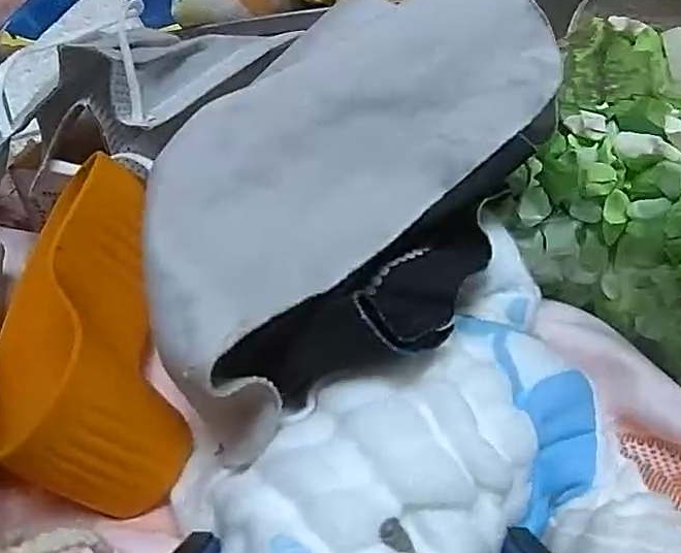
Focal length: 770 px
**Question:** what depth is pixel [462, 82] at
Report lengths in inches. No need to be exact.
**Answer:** 7 inches

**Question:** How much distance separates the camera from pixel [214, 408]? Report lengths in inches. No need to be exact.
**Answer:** 6 inches

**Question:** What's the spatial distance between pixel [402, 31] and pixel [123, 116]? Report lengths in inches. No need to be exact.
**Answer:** 3 inches

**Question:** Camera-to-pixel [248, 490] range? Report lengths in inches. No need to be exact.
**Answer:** 5 inches

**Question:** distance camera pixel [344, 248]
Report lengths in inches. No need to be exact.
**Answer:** 6 inches

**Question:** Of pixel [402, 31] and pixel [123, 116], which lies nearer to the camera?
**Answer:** pixel [402, 31]

